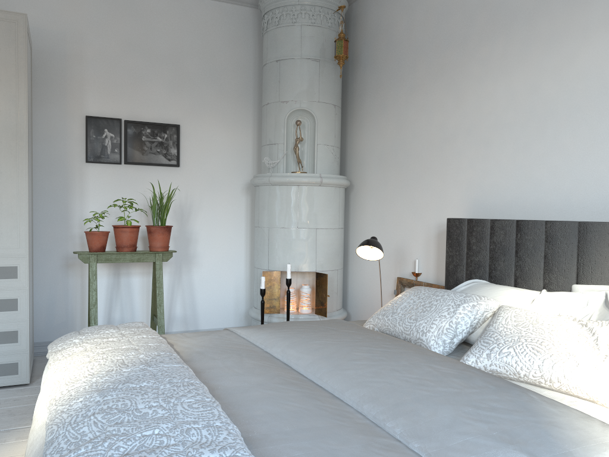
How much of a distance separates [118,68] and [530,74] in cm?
289

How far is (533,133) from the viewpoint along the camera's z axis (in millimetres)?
2631

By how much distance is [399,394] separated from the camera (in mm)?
1381

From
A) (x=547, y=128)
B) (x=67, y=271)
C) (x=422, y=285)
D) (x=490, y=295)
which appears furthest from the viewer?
(x=67, y=271)

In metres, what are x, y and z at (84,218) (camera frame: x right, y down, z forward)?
(-1.63, -0.14, 3.91)

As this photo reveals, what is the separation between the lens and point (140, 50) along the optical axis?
13.2 feet

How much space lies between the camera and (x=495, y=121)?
286cm

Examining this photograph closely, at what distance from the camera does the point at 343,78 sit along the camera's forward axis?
4.38 m

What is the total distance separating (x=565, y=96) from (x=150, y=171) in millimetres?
2921

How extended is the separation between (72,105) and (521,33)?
303 centimetres

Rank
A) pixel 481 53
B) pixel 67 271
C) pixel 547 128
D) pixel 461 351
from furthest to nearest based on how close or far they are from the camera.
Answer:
pixel 67 271 > pixel 481 53 > pixel 547 128 > pixel 461 351

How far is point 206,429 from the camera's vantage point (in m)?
1.11

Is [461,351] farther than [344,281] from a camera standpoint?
No

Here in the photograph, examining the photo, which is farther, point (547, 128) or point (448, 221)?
point (448, 221)

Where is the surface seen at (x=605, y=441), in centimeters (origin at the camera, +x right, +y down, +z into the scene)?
(70, 48, 124)

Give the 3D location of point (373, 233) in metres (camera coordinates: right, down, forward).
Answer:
(0.52, -0.03, 3.98)

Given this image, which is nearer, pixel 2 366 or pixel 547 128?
pixel 547 128

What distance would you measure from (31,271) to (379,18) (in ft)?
9.98

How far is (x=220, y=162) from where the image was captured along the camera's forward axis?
433 centimetres

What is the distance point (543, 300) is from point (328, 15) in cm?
271

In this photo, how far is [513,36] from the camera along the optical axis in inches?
108

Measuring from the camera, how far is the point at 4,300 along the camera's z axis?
3.07 metres

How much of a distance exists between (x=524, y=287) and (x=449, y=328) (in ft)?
2.26
